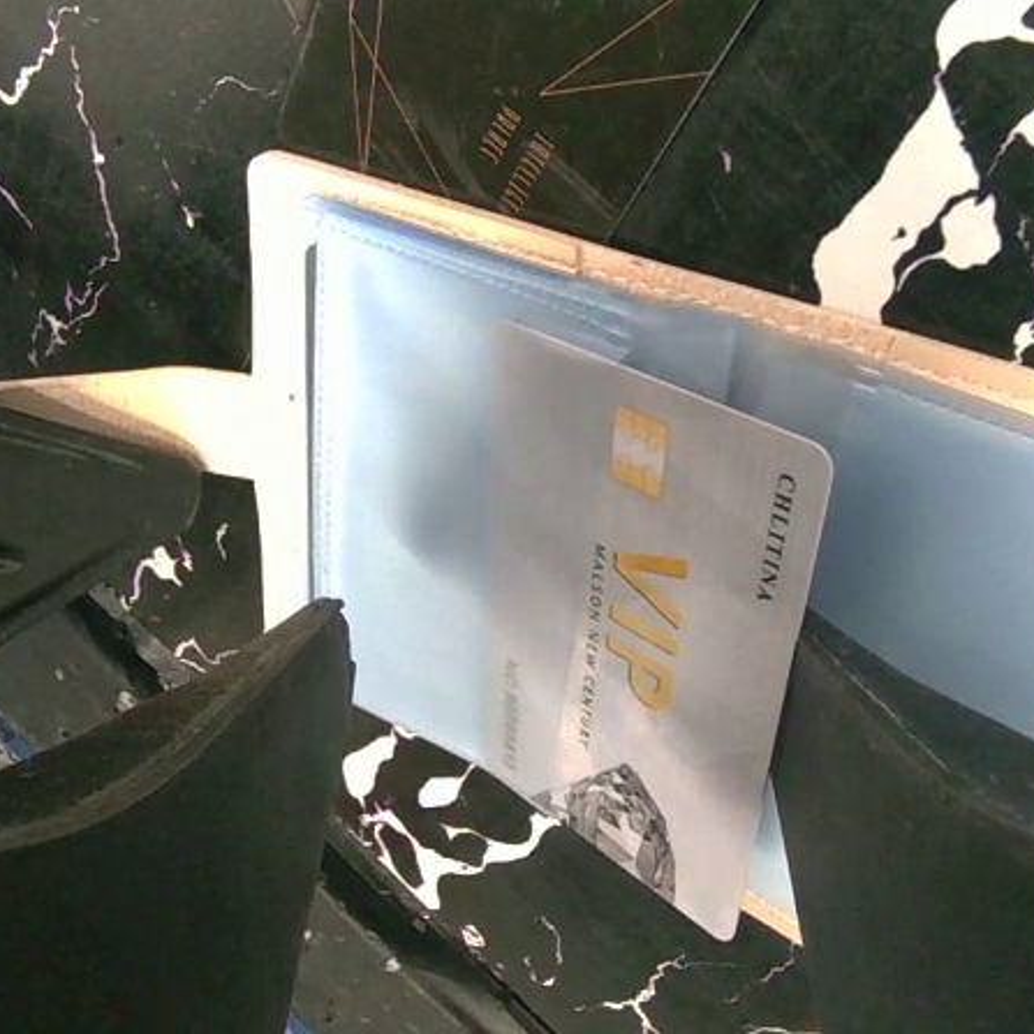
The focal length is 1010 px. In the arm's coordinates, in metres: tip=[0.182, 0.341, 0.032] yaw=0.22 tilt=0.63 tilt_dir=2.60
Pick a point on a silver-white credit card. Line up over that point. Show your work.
Silver-white credit card: at (637, 618)
Going straight down, the gripper lands at: (569, 600)
Error right in the image: about 0.012 m
Error up in the image: about 0.002 m
Image right, in the arm's axes = (cos(yaw), sin(yaw)) = (cos(0.22), sin(0.22)) = (0.976, 0.218)
Image up, in the arm's axes = (-sin(yaw), cos(yaw)) = (-0.218, 0.976)
Move = error right * image right + error up * image up = 0.012 * (0.976, 0.218) + 0.002 * (-0.218, 0.976) = (0.011, 0.005) m
New position = tip + move = (0.182, 0.341) + (0.011, 0.005) = (0.193, 0.346) m
Distance to move = sqrt(0.011^2 + 0.005^2) = 0.012 m
Lined up before moving (within 0.02 m)? 0.012 < 0.02, so yes
